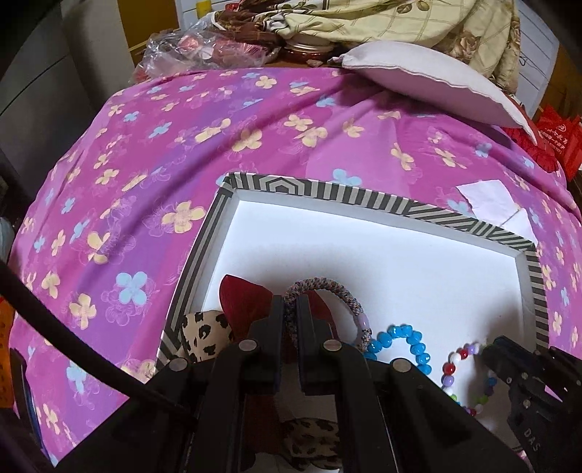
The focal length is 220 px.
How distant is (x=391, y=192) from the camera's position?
20.7cm

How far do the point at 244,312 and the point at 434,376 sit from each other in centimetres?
14.9

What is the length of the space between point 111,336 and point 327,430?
0.614ft

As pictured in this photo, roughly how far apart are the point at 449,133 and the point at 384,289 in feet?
0.960

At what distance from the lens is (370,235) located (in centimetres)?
17.8

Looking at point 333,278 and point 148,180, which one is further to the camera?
point 148,180

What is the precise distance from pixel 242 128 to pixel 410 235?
21.2 cm

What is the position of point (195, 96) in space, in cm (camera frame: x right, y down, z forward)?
(-18.0, -27.5, 32.3)

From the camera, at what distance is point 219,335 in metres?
0.116

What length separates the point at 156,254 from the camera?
0.176 metres

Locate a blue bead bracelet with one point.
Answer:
(411, 342)

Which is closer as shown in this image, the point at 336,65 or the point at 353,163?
the point at 353,163

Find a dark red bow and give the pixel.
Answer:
[244,294]

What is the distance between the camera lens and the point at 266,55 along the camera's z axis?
1.532 ft

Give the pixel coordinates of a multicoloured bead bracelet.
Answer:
(451, 367)

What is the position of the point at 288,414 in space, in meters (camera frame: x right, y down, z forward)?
(-0.002, 0.113, 0.117)

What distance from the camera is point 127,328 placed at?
144mm

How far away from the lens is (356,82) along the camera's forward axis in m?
0.313

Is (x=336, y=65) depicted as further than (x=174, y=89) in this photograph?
Yes

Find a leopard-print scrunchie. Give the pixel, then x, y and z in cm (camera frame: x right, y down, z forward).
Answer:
(203, 335), at (-5.1, 5.3, 11.6)

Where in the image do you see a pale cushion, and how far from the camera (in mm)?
(429, 80), 206 mm

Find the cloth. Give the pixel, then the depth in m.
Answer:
(219, 145), 0.220 m

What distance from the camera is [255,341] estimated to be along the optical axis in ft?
0.250
